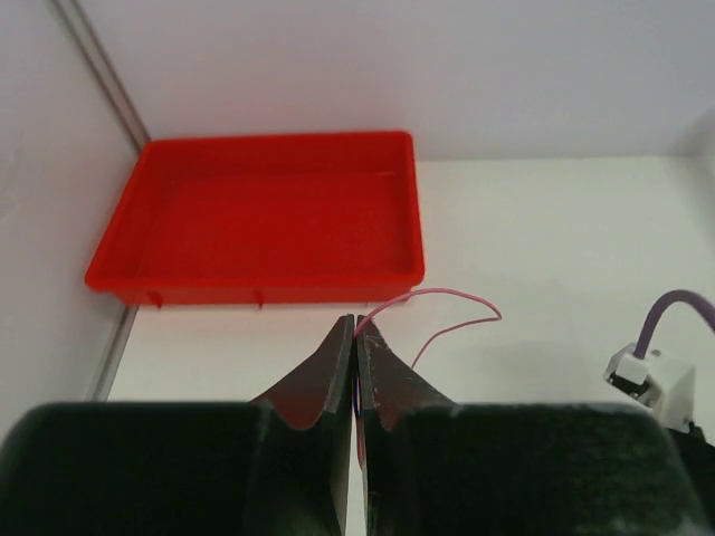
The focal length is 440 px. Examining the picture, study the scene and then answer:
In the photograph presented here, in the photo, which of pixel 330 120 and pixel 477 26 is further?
pixel 330 120

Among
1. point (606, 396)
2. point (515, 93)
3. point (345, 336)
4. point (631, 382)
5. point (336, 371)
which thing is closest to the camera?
point (336, 371)

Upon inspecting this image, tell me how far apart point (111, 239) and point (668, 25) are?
2.633ft

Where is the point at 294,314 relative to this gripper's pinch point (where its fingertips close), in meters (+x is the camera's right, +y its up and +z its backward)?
(-0.088, -0.037, -0.452)

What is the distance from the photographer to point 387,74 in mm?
637

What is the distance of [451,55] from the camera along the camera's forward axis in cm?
61.2

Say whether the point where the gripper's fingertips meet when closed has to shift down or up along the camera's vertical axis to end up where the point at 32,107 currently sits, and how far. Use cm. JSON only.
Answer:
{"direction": "up", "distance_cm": 21.6}

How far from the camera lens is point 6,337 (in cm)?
47.2

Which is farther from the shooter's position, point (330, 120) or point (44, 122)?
point (330, 120)

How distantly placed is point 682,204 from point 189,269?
768 millimetres

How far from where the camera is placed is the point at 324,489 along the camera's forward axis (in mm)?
59

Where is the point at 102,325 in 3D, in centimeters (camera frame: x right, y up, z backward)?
(-37.5, -7.3, -63.1)

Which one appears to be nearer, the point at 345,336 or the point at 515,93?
the point at 345,336

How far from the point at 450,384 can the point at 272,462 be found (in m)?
0.527

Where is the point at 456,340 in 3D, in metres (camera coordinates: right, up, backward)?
(0.125, -0.084, -0.569)

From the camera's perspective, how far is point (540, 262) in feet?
2.074

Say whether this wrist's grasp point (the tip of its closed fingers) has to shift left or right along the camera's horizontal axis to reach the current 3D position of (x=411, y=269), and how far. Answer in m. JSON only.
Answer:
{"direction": "right", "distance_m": 0.067}

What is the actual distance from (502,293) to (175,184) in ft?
1.847

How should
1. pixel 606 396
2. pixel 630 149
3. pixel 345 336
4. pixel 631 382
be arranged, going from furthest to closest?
pixel 630 149 > pixel 606 396 > pixel 631 382 > pixel 345 336

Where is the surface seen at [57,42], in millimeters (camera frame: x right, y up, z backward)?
(-387, 297, -555)

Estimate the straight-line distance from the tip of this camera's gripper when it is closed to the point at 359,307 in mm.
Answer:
453

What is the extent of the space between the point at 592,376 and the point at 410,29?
0.506 meters

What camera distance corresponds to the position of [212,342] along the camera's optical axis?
58.4cm

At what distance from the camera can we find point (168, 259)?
65.9 centimetres

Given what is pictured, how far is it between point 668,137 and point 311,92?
59.3cm

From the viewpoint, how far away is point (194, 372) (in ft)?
1.836

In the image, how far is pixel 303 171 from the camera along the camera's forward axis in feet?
2.445
